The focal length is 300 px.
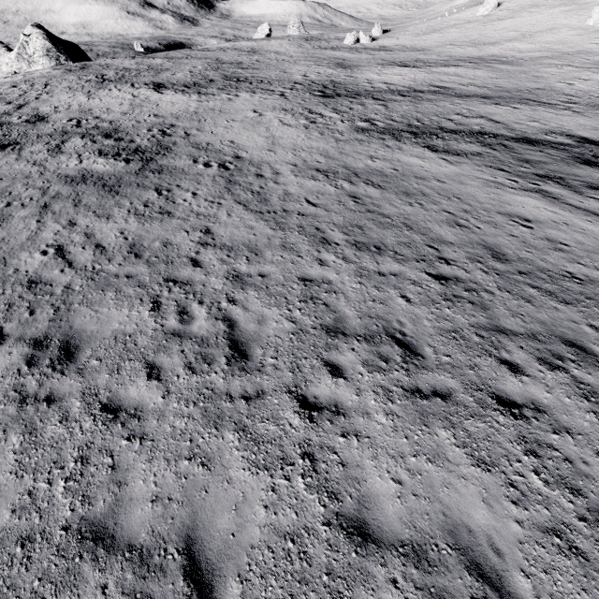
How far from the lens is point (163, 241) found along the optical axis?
10.8 metres

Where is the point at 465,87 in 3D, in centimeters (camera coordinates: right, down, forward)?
(1860, -2373, 3353)

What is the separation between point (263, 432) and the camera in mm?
5816

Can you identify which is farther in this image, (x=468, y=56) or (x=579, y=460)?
(x=468, y=56)

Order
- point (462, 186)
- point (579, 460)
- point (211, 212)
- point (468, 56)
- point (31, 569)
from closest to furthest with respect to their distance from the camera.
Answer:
1. point (31, 569)
2. point (579, 460)
3. point (211, 212)
4. point (462, 186)
5. point (468, 56)

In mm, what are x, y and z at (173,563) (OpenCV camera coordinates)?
(-1859, 3904, 4422)

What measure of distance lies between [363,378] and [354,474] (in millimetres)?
1975

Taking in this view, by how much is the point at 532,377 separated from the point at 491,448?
7.27ft

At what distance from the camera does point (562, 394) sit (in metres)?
6.41

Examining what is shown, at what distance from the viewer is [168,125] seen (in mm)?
22109

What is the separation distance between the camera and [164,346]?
733 centimetres

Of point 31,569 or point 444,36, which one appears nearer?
point 31,569

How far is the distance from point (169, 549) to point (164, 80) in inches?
1908

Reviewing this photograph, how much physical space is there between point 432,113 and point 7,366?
3051 centimetres

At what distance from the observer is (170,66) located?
153 feet

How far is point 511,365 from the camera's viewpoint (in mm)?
6941

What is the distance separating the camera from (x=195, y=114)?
80.8 ft

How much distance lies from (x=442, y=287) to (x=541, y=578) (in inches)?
252

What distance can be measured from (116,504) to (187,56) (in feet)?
241

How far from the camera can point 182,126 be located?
21.9 metres

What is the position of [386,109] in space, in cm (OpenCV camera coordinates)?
(748, -1638, 2589)

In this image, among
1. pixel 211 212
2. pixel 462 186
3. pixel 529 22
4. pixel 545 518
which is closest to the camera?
pixel 545 518
